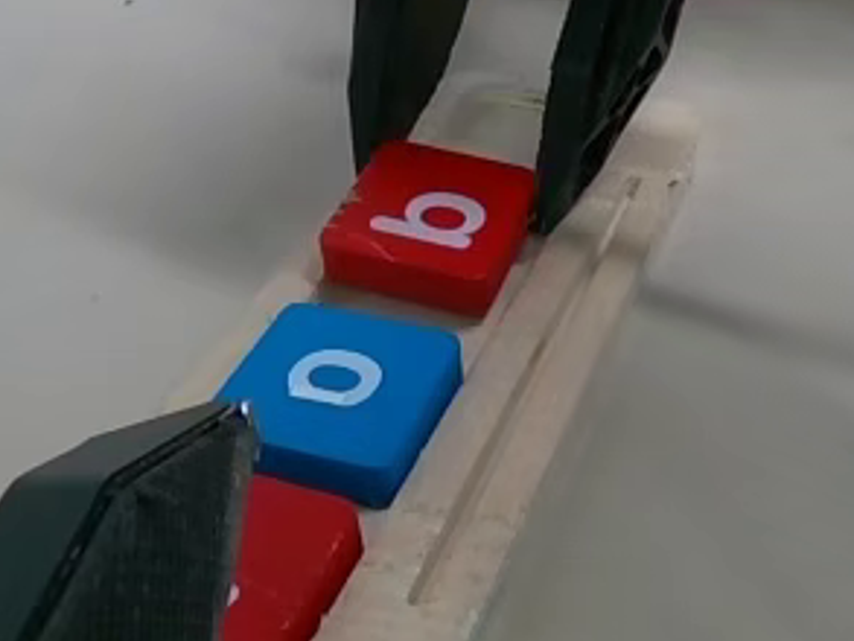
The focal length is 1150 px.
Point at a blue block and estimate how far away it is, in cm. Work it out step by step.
Position in the image: (345, 388)
Opposite edges: (241, 365), (433, 427)
Span in the image = sqrt((433 - 241)**2 + (427 - 365)**2) = 202 px
Physical span ~ 3.2 cm
Distance = focal length * physical span / span in the image = 1150 * 3.2 / 202 = 18.2 cm
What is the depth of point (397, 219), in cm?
20.2
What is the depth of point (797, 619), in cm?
15.2
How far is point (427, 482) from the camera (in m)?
0.166
